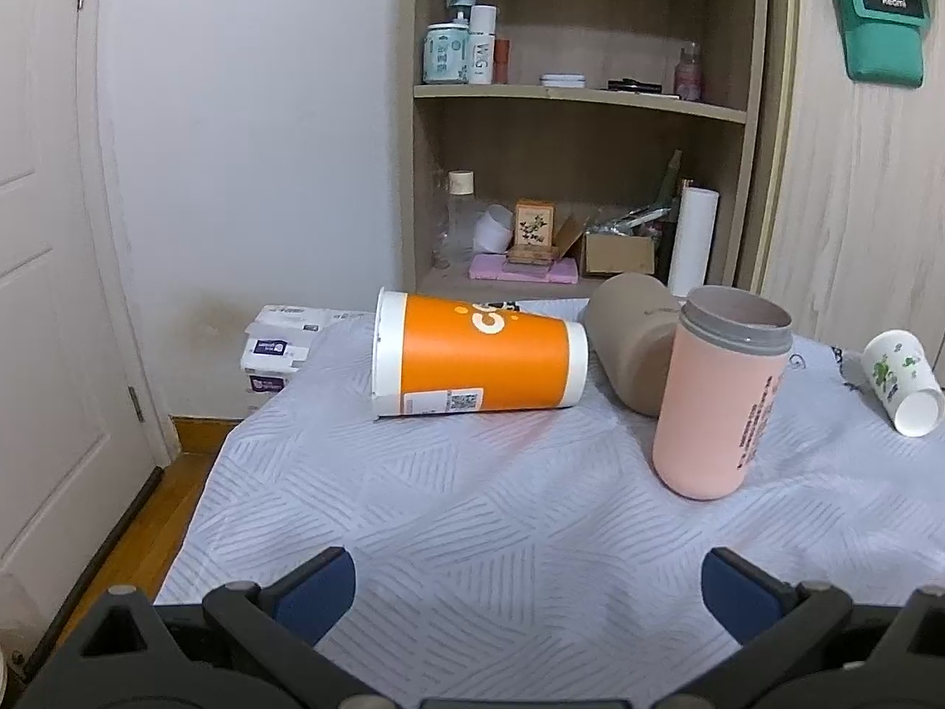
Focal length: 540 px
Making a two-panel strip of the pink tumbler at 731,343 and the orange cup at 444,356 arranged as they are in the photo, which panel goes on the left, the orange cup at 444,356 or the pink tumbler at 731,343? the orange cup
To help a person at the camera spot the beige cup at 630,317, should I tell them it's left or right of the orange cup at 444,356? right
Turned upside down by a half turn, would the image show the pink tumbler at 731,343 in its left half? yes
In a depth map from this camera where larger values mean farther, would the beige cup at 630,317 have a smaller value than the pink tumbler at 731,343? no
